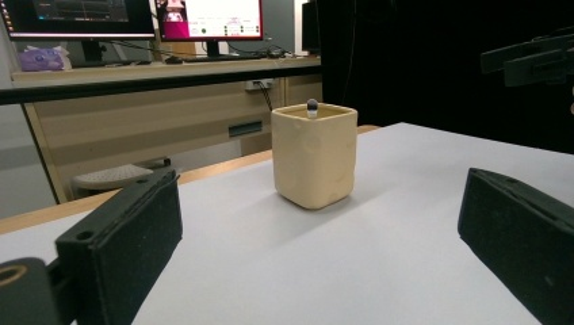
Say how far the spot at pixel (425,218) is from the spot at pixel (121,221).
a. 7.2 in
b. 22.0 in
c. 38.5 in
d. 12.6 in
d.
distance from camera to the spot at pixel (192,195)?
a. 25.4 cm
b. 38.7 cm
b.
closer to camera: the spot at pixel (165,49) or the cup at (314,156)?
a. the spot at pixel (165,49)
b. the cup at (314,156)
b.
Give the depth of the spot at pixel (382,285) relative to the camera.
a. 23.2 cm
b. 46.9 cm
a.
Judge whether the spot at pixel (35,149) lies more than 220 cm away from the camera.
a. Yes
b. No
b.
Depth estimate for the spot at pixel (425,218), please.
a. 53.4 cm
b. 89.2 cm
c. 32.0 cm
c.
